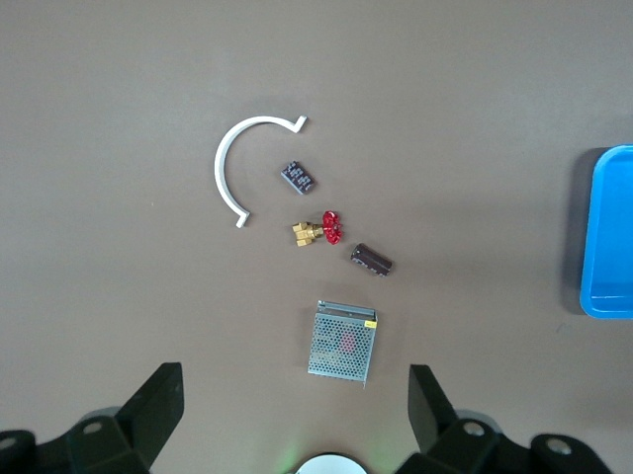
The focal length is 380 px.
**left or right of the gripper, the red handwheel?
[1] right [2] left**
1

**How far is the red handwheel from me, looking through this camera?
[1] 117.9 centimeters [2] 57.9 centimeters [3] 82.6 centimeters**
2

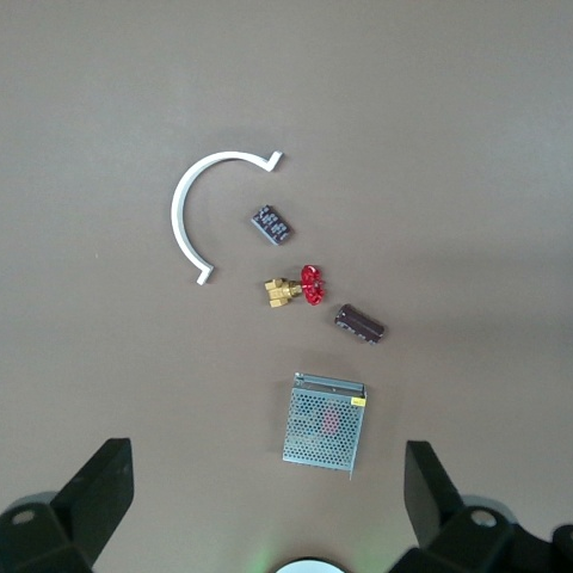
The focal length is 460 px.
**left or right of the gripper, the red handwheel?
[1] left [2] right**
2

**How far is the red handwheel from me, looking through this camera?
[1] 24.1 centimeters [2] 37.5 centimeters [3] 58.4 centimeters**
3

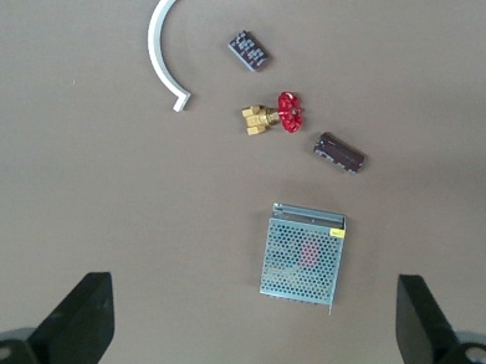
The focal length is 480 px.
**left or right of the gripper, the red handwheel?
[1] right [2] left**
1

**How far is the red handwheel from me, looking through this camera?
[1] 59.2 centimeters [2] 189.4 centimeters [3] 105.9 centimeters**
1

